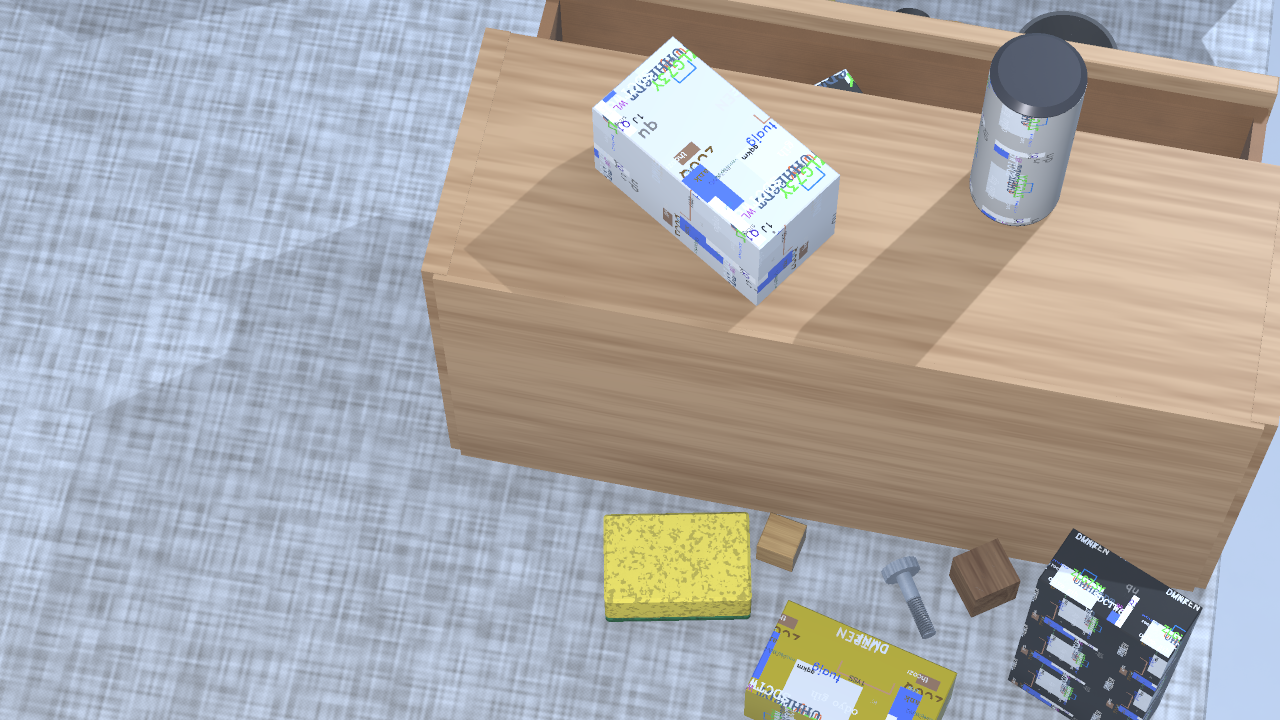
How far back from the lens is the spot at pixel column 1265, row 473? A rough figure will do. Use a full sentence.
From the viewpoint of this photo, the spot at pixel column 1265, row 473 is 9 feet away.
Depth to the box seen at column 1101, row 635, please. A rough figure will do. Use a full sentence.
From where the picture was taken, the box seen at column 1101, row 635 is about 6 feet away.
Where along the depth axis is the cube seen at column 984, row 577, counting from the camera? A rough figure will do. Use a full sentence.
Along the camera's viewing axis, the cube seen at column 984, row 577 is 6 feet out.
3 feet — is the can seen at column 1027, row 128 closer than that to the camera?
No
